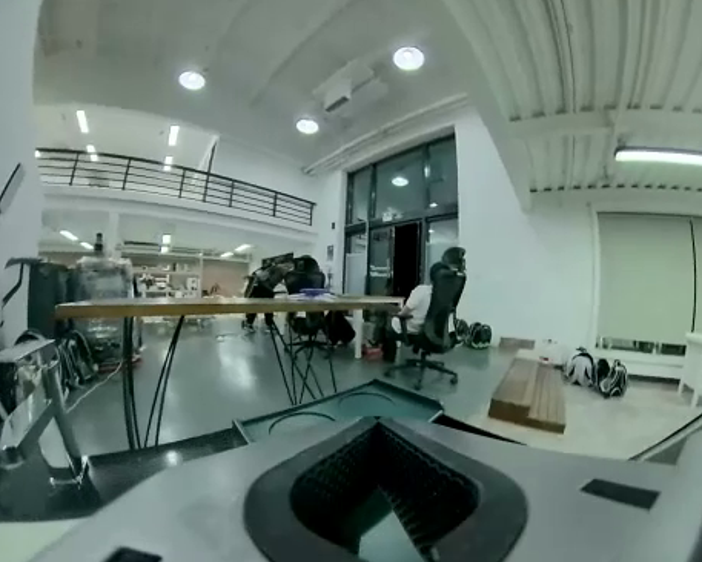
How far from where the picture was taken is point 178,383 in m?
1.712

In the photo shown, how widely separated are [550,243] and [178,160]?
31.874 feet

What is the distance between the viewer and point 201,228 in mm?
5241

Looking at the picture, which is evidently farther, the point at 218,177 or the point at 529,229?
the point at 218,177

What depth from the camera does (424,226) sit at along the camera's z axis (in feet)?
16.288

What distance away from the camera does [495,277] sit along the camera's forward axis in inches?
142.90

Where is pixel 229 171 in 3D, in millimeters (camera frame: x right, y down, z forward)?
(-3227, -2943, 5666)

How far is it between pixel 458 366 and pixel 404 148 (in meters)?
5.099

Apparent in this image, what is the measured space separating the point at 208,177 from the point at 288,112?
2.564 m

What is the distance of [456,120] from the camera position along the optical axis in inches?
161.63

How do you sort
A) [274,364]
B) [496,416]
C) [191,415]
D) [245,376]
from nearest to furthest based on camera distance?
[191,415] < [496,416] < [245,376] < [274,364]

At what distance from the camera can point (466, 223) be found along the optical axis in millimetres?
4012

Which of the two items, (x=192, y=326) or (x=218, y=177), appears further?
(x=218, y=177)

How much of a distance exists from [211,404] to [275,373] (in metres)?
0.780

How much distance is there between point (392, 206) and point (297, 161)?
336.2 cm

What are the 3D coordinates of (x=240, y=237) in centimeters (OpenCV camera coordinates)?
(-299.4, -121.6, 607.0)

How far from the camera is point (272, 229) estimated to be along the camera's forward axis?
20.159 ft

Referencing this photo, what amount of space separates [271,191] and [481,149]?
520.9 centimetres

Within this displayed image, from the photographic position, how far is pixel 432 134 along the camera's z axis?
15.119ft

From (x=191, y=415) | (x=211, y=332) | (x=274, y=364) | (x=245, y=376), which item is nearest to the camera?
(x=191, y=415)

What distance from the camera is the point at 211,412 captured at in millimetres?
1367

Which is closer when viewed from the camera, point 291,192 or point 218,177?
point 218,177

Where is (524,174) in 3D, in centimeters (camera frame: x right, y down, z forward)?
(223.0, -147.1, 247.4)
